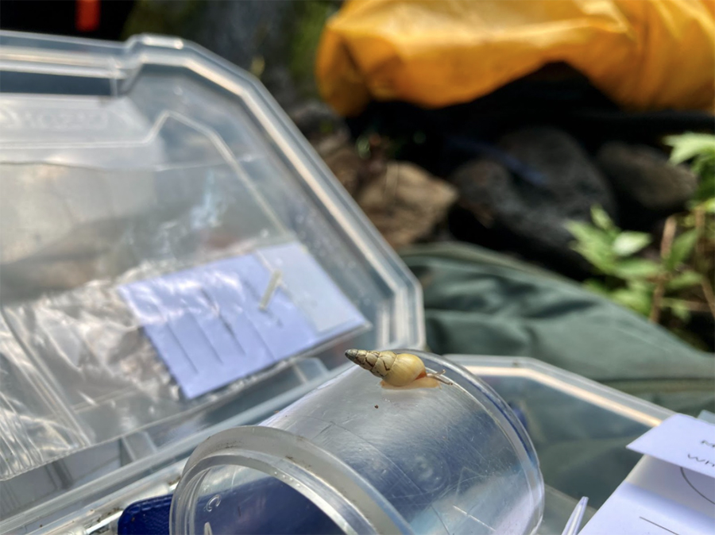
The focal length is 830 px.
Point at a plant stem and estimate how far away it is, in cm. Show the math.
Location: (662, 280)
Edges: (653, 322), (671, 216)
Size in pixels = √((671 − 653)² + (322 − 216)²) = 108 px
Physical size ≈ 7.1 cm
Depth = focal length × physical size ÷ size in pixels = 830 × 7.1 ÷ 108 = 54.6 cm
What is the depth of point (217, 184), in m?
0.398
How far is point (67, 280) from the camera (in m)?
0.340
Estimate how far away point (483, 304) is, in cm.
43.2
